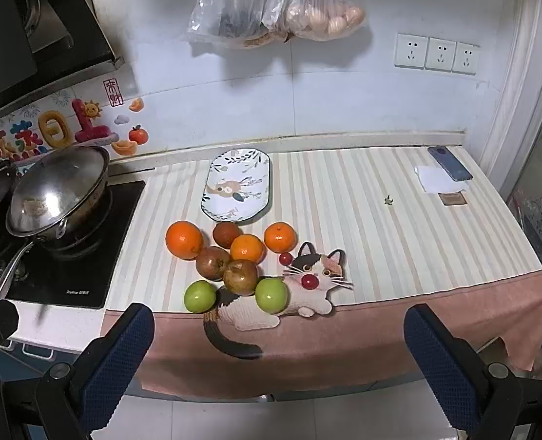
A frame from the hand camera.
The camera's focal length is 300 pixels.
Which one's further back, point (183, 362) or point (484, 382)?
point (183, 362)

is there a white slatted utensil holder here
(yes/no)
no

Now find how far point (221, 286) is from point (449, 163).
approximately 67.9 cm

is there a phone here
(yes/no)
yes

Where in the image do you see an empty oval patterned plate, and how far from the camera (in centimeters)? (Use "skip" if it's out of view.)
(237, 184), 73.3 cm

